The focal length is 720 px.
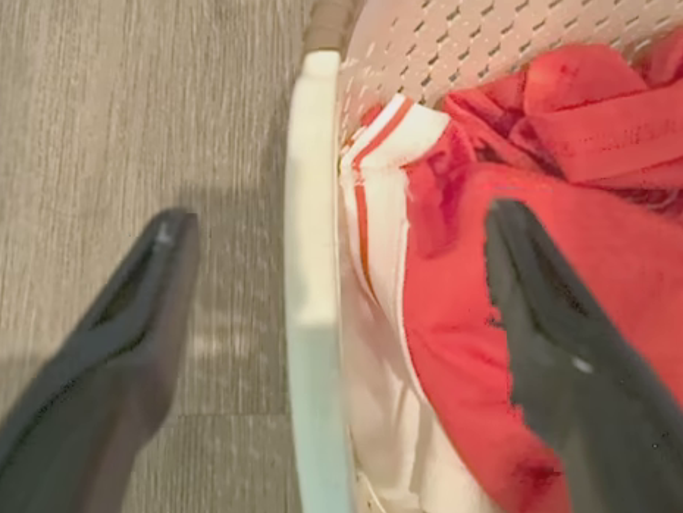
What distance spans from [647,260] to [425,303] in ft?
0.273

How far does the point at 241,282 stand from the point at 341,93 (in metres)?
0.150

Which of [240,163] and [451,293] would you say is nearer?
[451,293]

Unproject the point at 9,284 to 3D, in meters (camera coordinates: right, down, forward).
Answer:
(-0.133, 0.010, 0.297)

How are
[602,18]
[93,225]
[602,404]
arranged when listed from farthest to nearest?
[93,225] → [602,18] → [602,404]

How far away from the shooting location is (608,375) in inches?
2.87

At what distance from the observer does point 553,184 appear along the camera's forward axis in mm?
264

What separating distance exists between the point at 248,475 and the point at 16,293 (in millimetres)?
117

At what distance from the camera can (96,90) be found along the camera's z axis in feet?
1.010

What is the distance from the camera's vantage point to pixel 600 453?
0.069 meters

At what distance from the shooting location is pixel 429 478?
0.859ft

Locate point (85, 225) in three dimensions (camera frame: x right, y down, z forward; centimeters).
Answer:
(-10.6, -1.3, 30.2)

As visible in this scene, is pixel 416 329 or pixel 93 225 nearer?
pixel 416 329

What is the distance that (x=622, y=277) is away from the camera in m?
0.259

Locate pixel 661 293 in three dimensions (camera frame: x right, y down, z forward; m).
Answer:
(0.114, 0.013, 0.259)

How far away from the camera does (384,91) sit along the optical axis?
24.5 centimetres

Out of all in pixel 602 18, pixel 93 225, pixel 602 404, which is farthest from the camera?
pixel 93 225

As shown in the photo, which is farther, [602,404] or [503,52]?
[503,52]

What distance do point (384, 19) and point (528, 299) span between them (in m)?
0.139

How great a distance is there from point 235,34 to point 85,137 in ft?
0.260

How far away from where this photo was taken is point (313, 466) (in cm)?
14.9

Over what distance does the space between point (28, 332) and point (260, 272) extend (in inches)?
3.68

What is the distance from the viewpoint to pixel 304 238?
15.1cm
